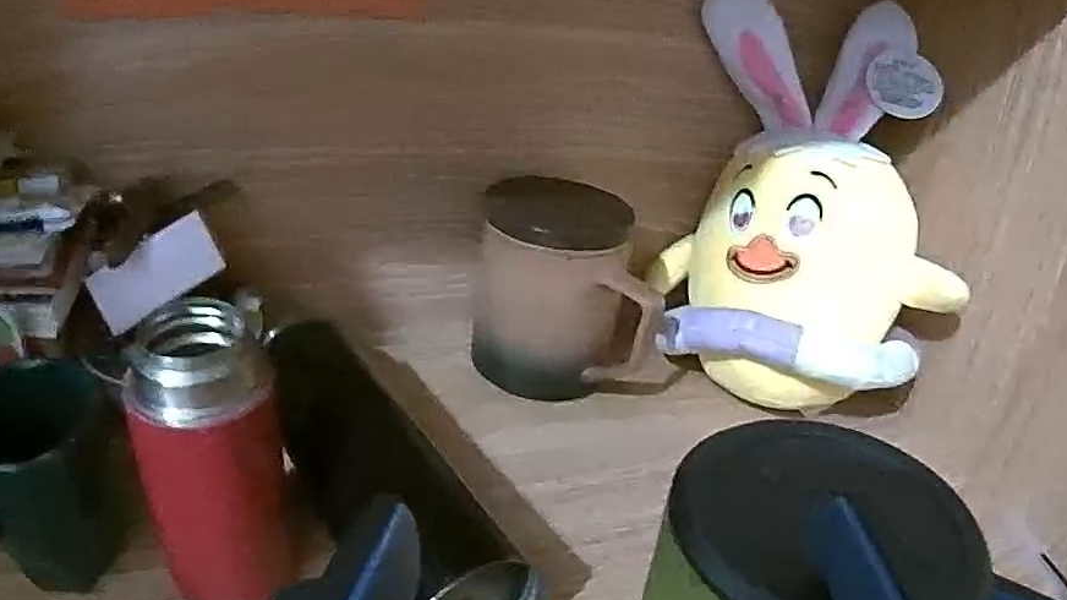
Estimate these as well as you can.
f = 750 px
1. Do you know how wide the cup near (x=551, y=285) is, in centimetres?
Just about 10.5 centimetres.
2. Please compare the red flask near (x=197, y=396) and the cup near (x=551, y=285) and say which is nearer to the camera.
Pretty sure it's the red flask.
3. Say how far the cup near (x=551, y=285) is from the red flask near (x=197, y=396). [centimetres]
About 22.3 centimetres apart.
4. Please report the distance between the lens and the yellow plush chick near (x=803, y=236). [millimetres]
The camera is 438 millimetres from the yellow plush chick near (x=803, y=236).
